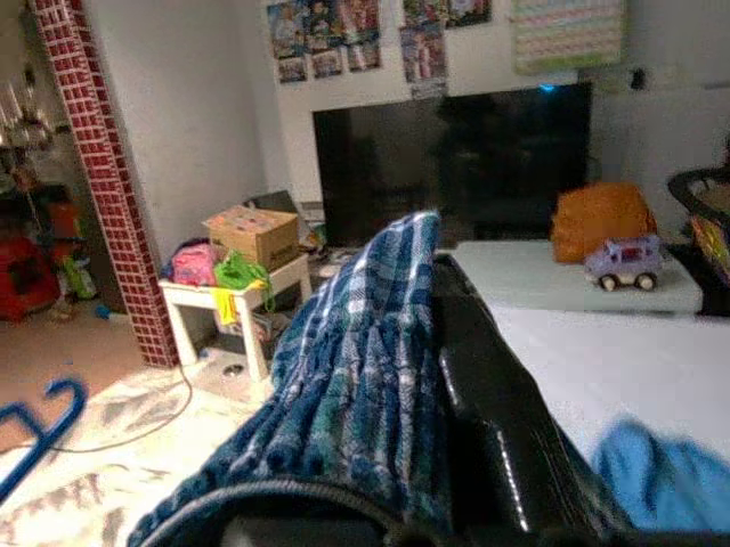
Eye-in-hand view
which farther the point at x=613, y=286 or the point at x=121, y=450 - the point at x=121, y=450
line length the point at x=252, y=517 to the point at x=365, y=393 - 0.023 meters
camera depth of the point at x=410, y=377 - 0.065 meters
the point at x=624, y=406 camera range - 0.456 meters
